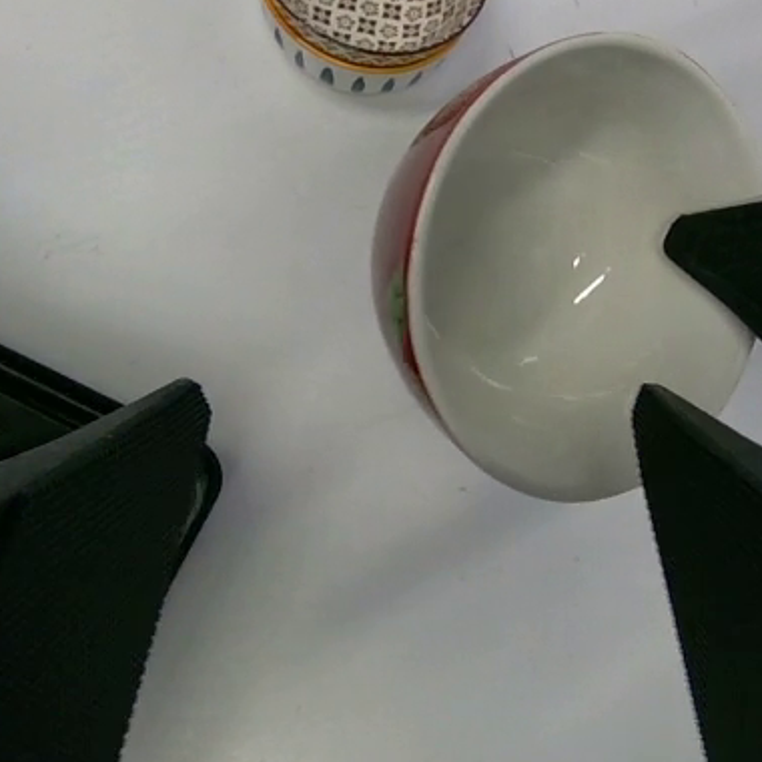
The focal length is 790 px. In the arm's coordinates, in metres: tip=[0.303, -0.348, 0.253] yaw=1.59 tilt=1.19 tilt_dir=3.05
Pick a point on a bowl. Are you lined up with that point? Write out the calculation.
Bowl: at (534, 299)
Spot straight below the gripper: (299, 482)
Gap right in the image ≈ 0.054 m
Gap up in the image ≈ 0.046 m
Image right, in the arm's axes = (cos(yaw), sin(yaw)) = (cos(1.59), sin(1.59)) = (-0.019, 1.000)
Image up, in the arm's axes = (-sin(yaw), cos(yaw)) = (-1.000, -0.019)
Move = gap right × image right + gap up × image up = 0.054 × (-0.019, 1.000) + 0.046 × (-1.000, -0.019) = (-0.047, 0.053) m
New position = tip + move = (0.303, -0.348) + (-0.047, 0.053) = (0.256, -0.295) m
Length of the move = √((-0.047)² + 0.053²) = 0.071 m
Lined up (within 0.02 m)? 0.071 ≥ 0.02, so no
